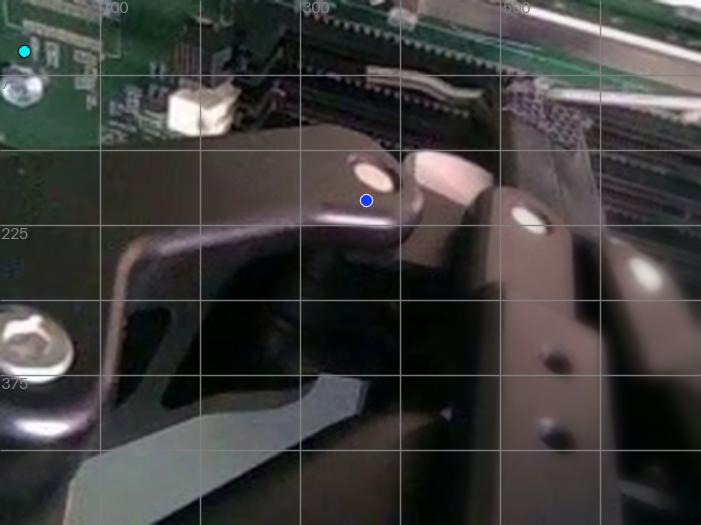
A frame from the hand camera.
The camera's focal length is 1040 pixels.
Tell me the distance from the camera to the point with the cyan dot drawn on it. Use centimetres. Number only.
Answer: 18.9
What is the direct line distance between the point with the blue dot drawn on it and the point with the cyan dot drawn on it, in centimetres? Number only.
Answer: 10.5
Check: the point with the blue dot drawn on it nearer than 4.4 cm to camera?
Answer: No.
